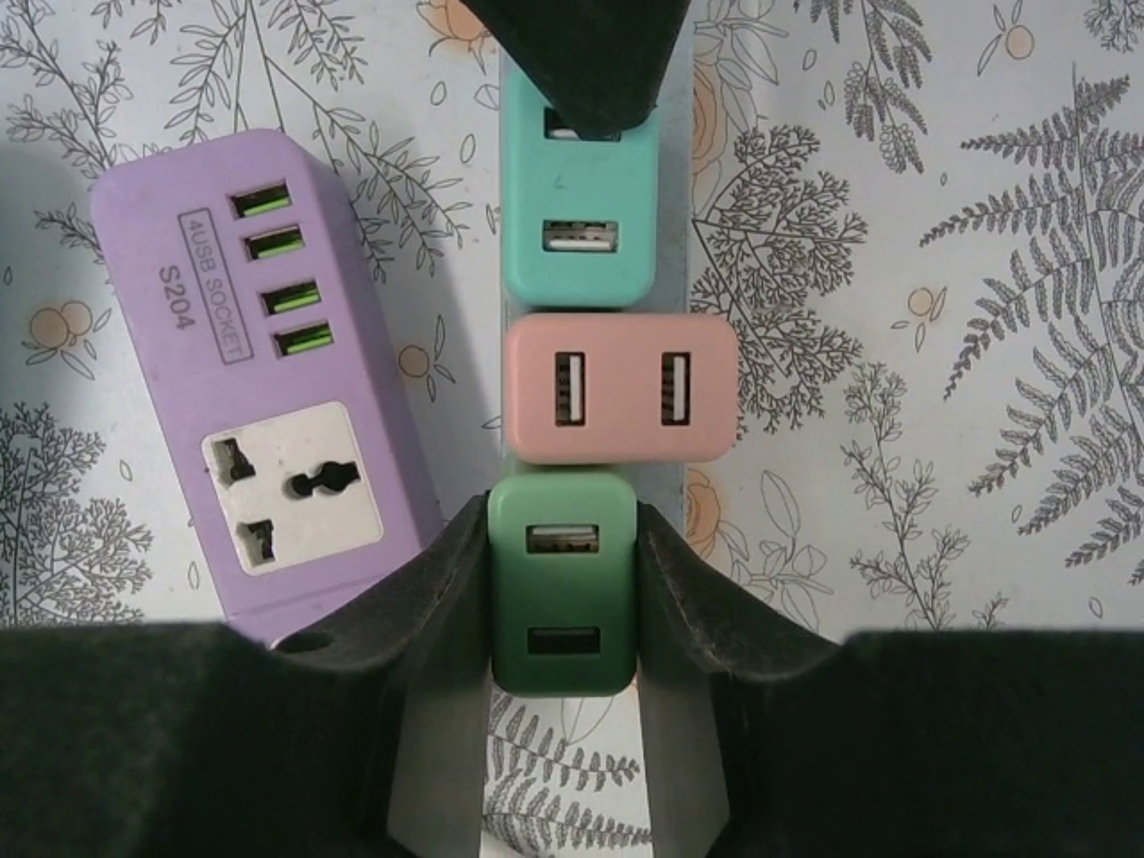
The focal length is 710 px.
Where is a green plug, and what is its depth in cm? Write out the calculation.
Pixel: (562, 522)
Opposite edges: (561, 468), (564, 695)
Size in the image = √((564 − 561)² + (695 − 468)²) = 227 px
True size ≈ 3.9 cm
Distance from the camera = focal length × true size / size in the image = 710 × 3.9 / 227 = 12.2 cm
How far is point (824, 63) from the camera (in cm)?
18.7
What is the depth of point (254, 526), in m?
0.163
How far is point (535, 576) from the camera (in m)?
0.118
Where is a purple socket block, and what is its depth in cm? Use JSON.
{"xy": [217, 374], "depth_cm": 15.6}
